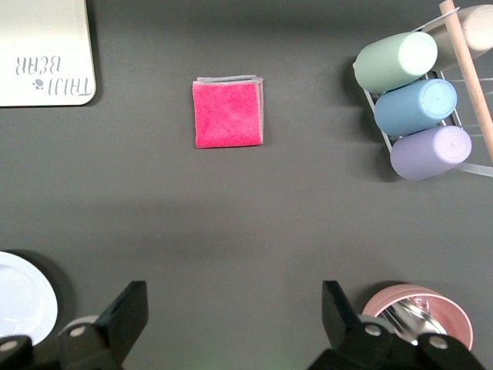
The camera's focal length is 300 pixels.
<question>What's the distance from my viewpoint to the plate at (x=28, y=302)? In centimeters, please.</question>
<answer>60.9 cm</answer>
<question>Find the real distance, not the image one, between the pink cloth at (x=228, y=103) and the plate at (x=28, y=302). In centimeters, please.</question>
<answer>57.5 cm</answer>
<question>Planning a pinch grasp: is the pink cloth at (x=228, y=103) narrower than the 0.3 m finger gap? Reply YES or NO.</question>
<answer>YES</answer>
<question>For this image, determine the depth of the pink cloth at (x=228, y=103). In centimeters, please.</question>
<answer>51.4 cm</answer>
